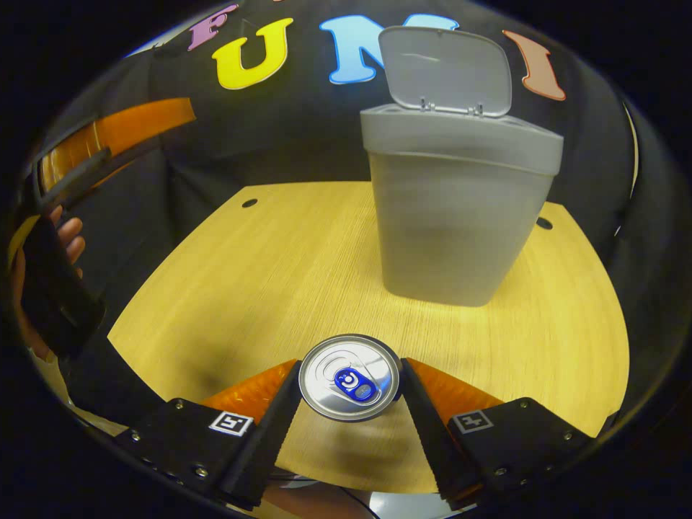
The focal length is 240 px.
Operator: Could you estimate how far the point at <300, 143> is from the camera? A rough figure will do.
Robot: 22 in
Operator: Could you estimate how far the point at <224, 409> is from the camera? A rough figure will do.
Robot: 3 in
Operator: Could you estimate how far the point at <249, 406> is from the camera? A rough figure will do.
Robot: 3 in
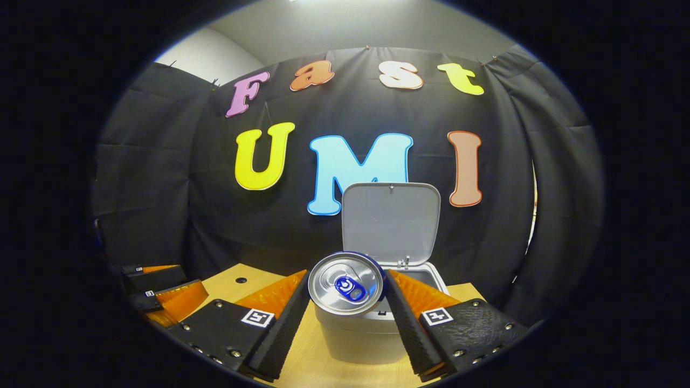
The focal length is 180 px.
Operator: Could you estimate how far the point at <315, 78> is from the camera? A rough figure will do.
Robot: 23 in
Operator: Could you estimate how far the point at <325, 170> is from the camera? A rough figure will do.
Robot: 21 in
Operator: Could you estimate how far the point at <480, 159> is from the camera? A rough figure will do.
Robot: 18 in
